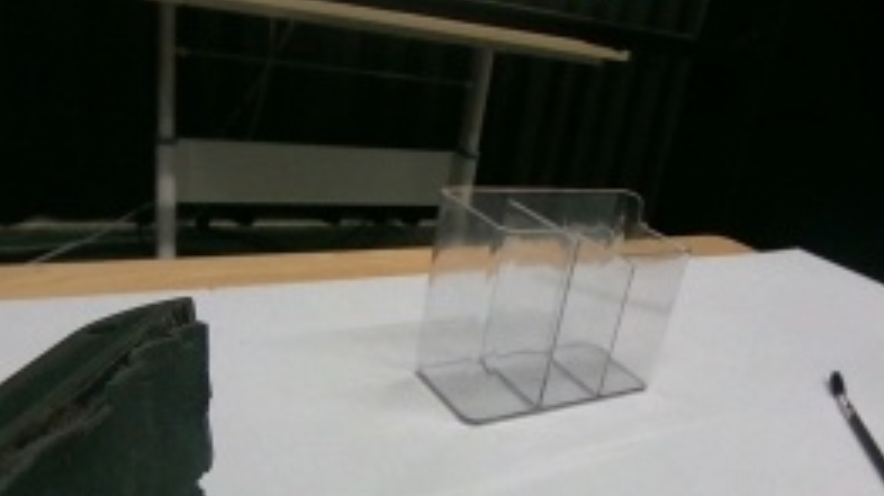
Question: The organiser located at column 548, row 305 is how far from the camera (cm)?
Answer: 35.0

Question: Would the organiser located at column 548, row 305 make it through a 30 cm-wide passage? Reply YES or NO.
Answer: YES

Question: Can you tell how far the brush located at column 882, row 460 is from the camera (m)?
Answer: 0.390

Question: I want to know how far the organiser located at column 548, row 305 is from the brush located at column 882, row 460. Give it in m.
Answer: 0.204

